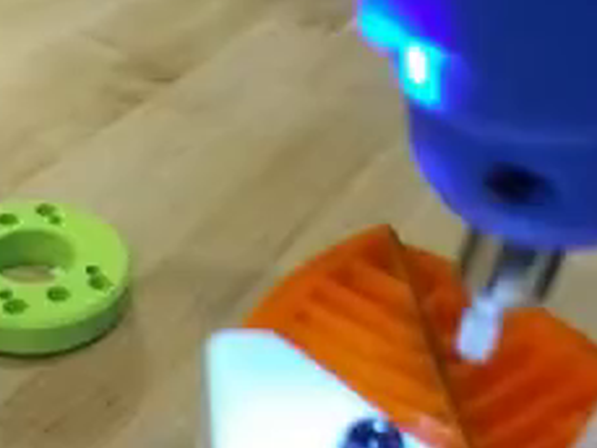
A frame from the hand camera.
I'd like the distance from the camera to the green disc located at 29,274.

415 mm

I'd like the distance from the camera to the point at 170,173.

507 mm

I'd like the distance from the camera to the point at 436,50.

87 mm

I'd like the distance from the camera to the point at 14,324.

369 mm

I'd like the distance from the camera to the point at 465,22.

83 mm

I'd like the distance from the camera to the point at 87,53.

605 mm

